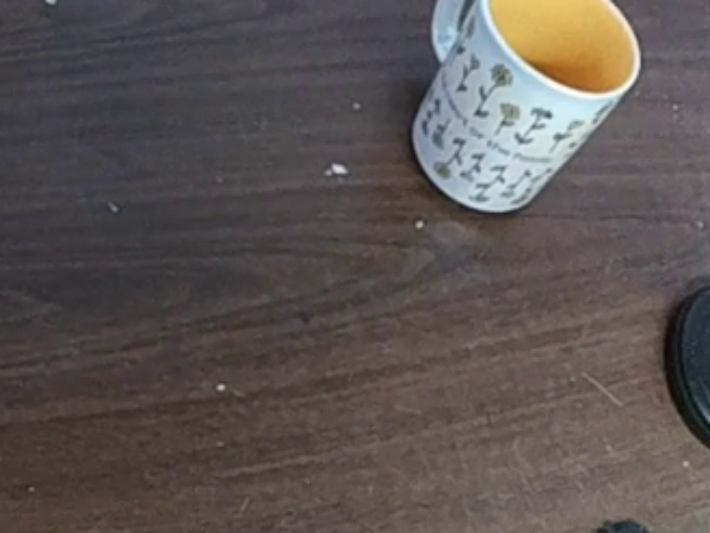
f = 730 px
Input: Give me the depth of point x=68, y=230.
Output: 35.5 cm
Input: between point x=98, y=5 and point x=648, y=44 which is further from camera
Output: point x=648, y=44
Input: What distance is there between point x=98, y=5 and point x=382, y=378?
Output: 28.5 cm
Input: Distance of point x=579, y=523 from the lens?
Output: 35.8 cm
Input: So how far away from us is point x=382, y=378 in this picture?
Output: 36.6 cm
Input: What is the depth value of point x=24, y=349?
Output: 32.4 cm
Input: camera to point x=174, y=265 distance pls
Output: 36.2 cm
